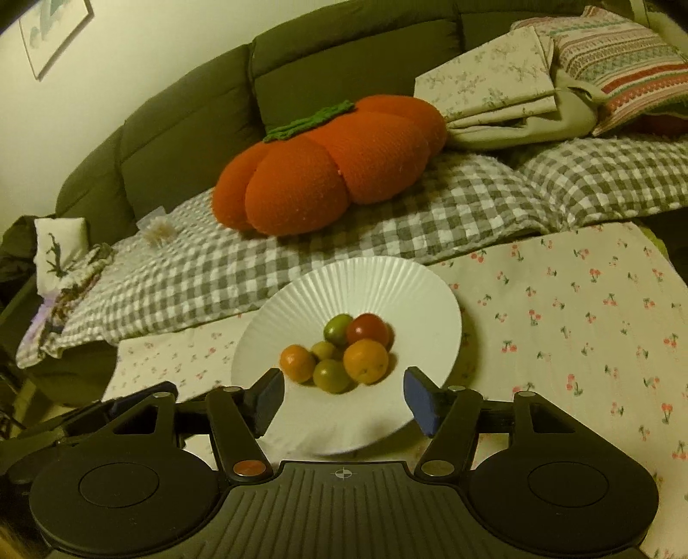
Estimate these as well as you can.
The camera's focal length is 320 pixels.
How far is the yellow fruit at 366,360 to the green fruit at 335,329 in centimetres?
Answer:
5.9 centimeters
need width of the yellow fruit at 366,360
Use centimetres.
Answer:
3.6 centimeters
What's the camera's distance to the green fruit at 335,329 in centimetres?
Answer:
29.5 centimeters
So how far is the white plate at 314,422 from the red tomato at 369,327 in centimetres?
Answer:
9.2 centimeters
